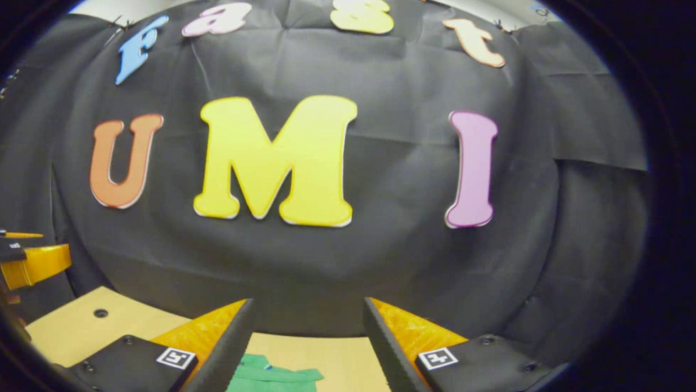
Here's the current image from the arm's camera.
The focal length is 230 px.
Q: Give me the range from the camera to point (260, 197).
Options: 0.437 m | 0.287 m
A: 0.437 m
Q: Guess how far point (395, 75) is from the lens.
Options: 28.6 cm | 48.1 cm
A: 48.1 cm
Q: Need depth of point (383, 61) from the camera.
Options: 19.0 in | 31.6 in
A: 19.0 in
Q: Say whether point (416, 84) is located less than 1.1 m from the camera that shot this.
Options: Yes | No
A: Yes
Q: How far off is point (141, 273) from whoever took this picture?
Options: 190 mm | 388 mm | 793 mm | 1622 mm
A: 388 mm
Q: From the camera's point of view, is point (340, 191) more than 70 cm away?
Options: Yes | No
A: No
